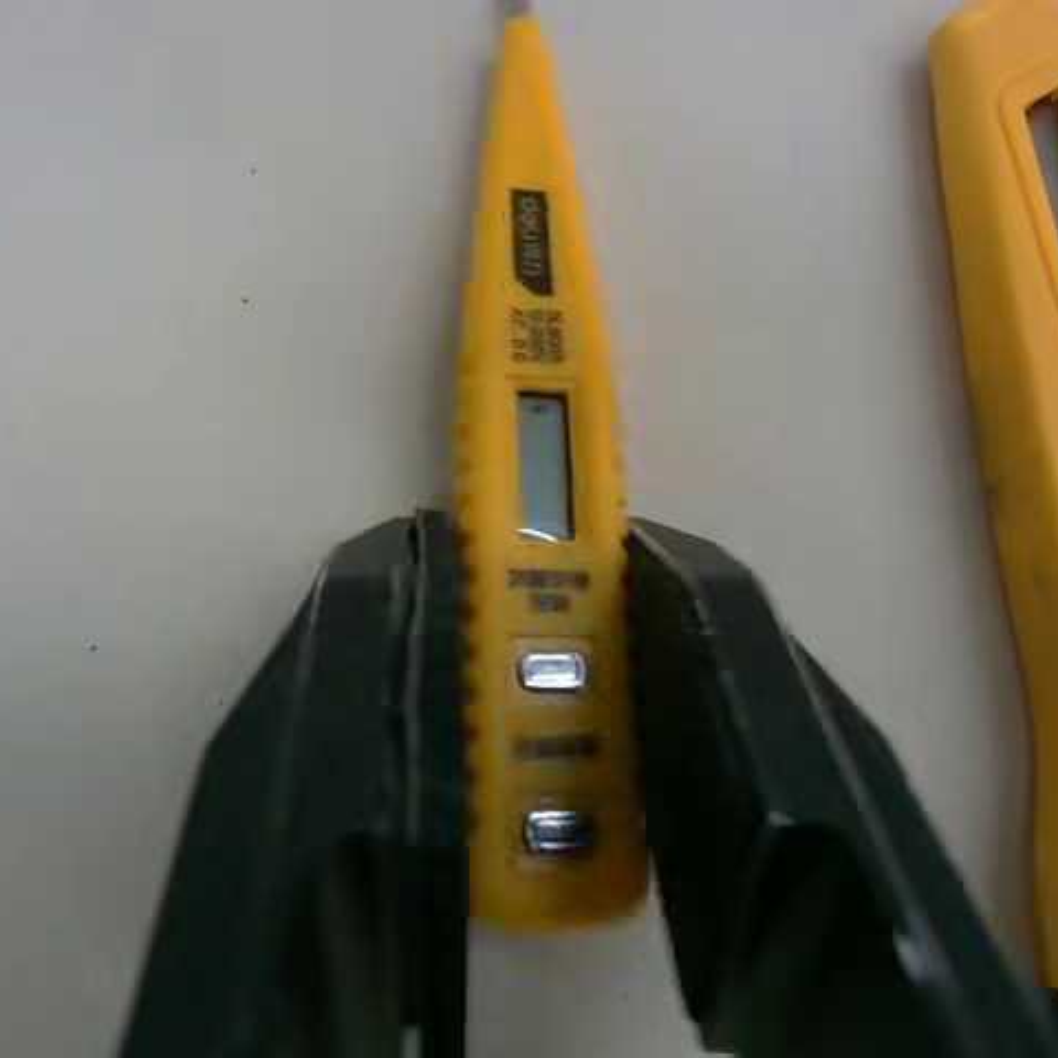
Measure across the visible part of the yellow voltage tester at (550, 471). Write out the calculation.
Real size ≈ 1.8 cm
Edges: (458, 475), (621, 469)
Apparent size = √((621 - 458)² + (475 - 469)²) = 163 px
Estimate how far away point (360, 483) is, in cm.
9.5
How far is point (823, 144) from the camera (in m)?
0.114
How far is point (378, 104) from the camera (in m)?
0.111
